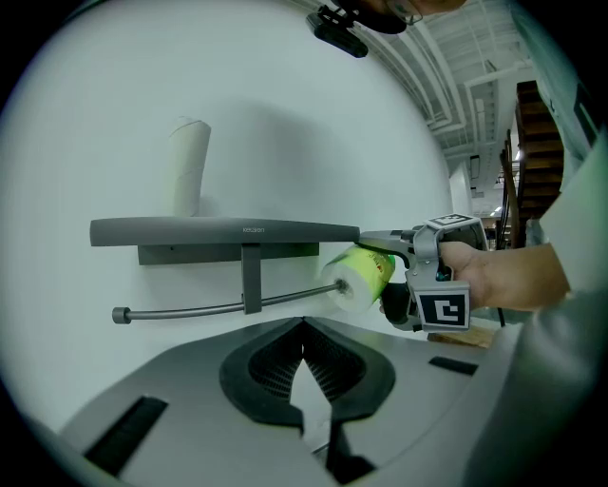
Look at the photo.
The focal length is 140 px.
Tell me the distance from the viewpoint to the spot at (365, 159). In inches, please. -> 13.3
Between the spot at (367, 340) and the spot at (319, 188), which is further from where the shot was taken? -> spot at (319, 188)
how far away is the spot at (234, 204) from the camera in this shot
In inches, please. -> 7.3
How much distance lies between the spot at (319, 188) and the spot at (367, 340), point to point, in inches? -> 9.9
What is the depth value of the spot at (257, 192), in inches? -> 7.9
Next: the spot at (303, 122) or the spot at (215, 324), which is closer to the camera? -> spot at (215, 324)
